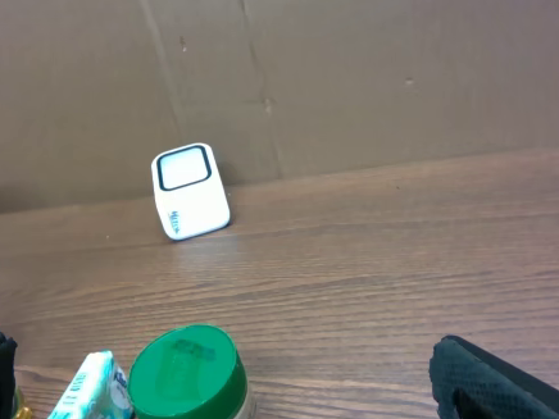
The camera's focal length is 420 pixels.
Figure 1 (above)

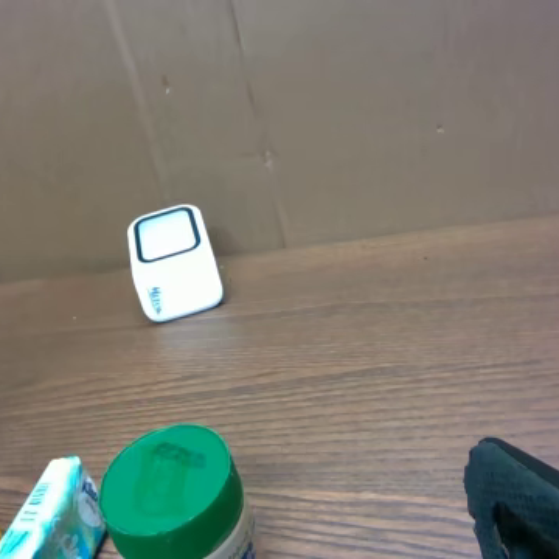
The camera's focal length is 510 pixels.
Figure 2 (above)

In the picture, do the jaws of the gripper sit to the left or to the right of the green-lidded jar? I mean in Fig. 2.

right

